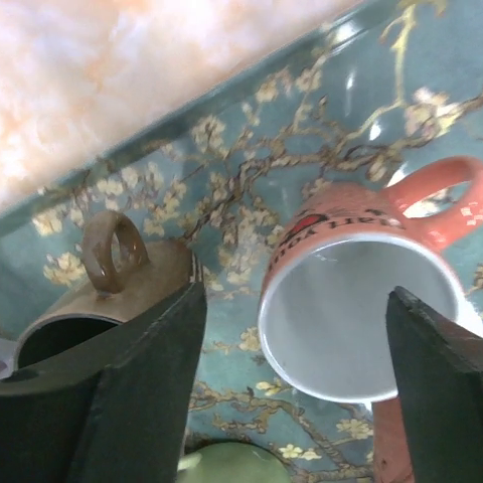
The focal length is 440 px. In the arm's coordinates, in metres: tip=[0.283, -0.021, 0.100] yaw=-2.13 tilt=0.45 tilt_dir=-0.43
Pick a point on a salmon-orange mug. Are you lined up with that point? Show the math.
Salmon-orange mug: pixel (341, 322)
Going straight down, the gripper lands at: (291, 297)
Gap right in the image ≈ 0.018 m
Gap up in the image ≈ -0.017 m
Image right, in the arm's axes = (cos(yaw), sin(yaw)) = (cos(-2.13), sin(-2.13)) = (-0.531, -0.848)
Image up, in the arm's axes = (-sin(yaw), cos(yaw)) = (0.848, -0.531)
Move = gap right × image right + gap up × image up = 0.018 × (-0.531, -0.848) + (-0.017) × (0.848, -0.531) = (-0.024, -0.006) m
New position = tip + move = (0.283, -0.021) + (-0.024, -0.006) = (0.259, -0.027) m
Distance to move = √((-0.024)² + (-0.006)²) = 0.025 m
Lined up (within 0.02 m)? 0.025 ≥ 0.02, so no
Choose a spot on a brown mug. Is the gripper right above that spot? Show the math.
Brown mug: pixel (151, 287)
Going straight down, the gripper lands at: (291, 297)
Gap right in the image ≈ -0.056 m
Gap up in the image ≈ -0.008 m (measured in the arm's xy plane; from this camera angle, the point appears above the landing spot)
Image right, in the arm's axes = (cos(yaw), sin(yaw)) = (cos(-2.13), sin(-2.13)) = (-0.531, -0.848)
Image up, in the arm's axes = (-sin(yaw), cos(yaw)) = (0.848, -0.531)
Move = gap right × image right + gap up × image up = -0.056 × (-0.531, -0.848) + (-0.008) × (0.848, -0.531) = (0.023, 0.052) m
New position = tip + move = (0.283, -0.021) + (0.023, 0.052) = (0.306, 0.031) m
Distance to move = √(0.023² + 0.052²) = 0.057 m
Lined up (within 0.02 m)? 0.057 ≥ 0.02, so no
